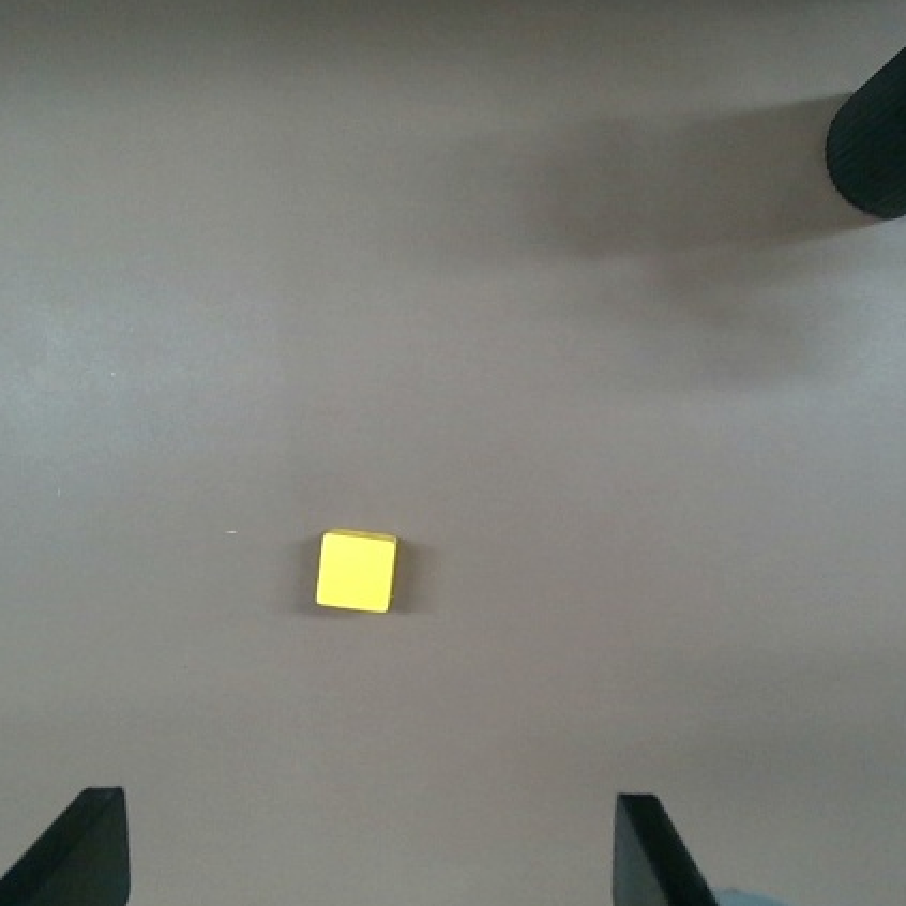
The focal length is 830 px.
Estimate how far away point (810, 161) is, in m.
0.598
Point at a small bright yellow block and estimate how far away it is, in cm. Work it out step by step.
Pixel: (354, 557)
Edge pixels: (351, 610), (360, 531)
Size in pixels = sqrt((360 - 351)^2 + (610 - 531)^2) = 80 px
Physical size ≈ 5.4 cm
Distance from the camera = focal length * physical size / size in pixels = 830 * 5.4 / 80 = 56.0 cm
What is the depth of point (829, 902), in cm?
62.6
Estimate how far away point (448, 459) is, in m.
0.608
